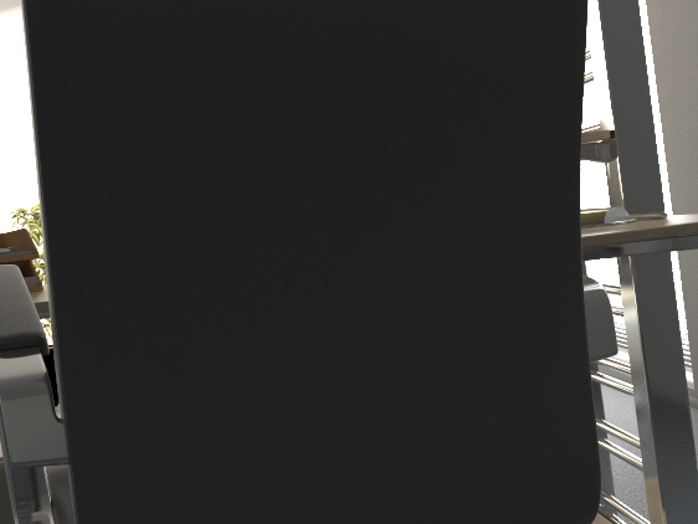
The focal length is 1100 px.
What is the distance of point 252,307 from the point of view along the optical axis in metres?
0.93

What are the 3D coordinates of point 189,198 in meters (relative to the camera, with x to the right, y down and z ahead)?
(-0.13, -0.05, 0.89)

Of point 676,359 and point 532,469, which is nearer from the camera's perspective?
point 532,469

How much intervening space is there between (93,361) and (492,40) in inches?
17.0

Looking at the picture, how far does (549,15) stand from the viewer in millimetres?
962

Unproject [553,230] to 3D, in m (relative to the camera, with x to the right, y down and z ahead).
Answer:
(0.19, -0.03, 1.02)

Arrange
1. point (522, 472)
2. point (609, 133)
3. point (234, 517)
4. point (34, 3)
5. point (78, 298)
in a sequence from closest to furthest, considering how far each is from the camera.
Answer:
1. point (34, 3)
2. point (78, 298)
3. point (234, 517)
4. point (522, 472)
5. point (609, 133)

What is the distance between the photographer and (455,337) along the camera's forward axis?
1003mm

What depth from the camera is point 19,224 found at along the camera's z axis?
20.7 feet

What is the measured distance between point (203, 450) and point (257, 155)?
25cm

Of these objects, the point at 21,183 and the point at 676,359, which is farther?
the point at 21,183

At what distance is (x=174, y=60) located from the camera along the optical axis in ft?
2.81

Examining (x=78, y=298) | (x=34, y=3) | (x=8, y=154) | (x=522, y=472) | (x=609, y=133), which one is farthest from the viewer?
(x=8, y=154)

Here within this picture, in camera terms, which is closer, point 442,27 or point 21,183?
point 442,27

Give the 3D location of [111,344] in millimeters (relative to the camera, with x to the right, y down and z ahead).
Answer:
(-191, 66, 895)

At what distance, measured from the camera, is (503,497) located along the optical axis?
1028 millimetres

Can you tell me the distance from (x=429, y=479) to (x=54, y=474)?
19.2 inches

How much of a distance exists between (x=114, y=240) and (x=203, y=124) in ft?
0.38

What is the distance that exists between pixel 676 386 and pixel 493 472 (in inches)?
38.0

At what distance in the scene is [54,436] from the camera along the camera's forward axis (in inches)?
35.6

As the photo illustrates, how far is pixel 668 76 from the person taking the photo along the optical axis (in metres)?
3.68

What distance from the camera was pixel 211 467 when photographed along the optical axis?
3.06 feet

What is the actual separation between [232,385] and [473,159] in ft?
0.95
